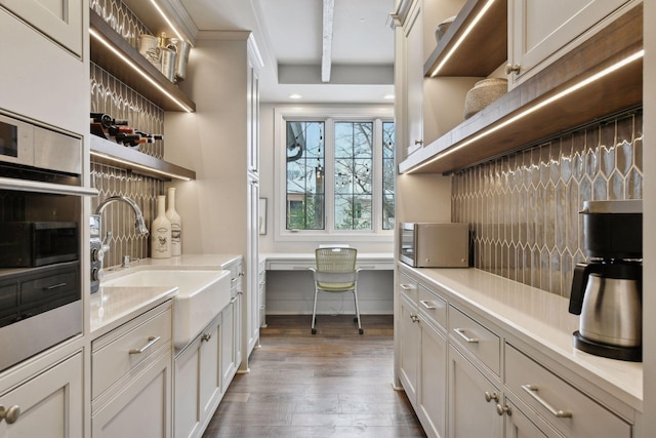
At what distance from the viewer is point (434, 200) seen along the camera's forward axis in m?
2.54

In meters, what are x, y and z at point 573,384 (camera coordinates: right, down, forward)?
(0.50, 0.34, 0.80)

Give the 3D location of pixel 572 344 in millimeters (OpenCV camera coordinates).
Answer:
(552, 282, 882)

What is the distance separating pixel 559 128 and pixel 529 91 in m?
0.50

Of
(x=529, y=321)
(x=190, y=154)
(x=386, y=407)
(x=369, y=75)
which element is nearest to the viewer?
(x=529, y=321)

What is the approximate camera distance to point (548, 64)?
1021 mm

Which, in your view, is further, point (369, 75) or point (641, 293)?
point (369, 75)

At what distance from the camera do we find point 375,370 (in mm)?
2961

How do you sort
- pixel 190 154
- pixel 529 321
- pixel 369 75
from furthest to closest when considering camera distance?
pixel 369 75, pixel 190 154, pixel 529 321

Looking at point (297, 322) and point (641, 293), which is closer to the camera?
point (641, 293)

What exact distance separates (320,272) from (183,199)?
161 cm

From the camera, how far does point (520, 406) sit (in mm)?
1025

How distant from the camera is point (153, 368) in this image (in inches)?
54.1

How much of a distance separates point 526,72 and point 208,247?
240 centimetres

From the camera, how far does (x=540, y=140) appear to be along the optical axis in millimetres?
1601

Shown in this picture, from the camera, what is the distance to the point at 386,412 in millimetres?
2326

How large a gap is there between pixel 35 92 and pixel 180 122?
2.17 m

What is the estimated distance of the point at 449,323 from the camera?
1.57 meters

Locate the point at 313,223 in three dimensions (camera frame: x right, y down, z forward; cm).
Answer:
(-18, 5, 477)

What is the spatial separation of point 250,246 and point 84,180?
2.11m

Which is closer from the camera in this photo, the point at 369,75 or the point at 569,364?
the point at 569,364

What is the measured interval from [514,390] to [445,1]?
1897 mm

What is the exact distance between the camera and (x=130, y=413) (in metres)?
1.23
